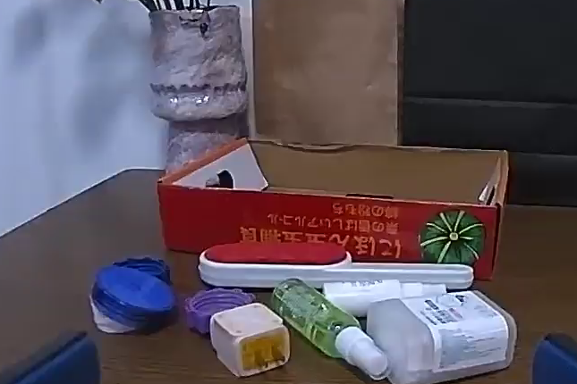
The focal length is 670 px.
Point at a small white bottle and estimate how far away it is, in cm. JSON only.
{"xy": [438, 337], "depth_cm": 40.2}
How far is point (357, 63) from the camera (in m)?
0.856
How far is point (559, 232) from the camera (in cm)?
69.9
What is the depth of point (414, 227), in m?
0.584
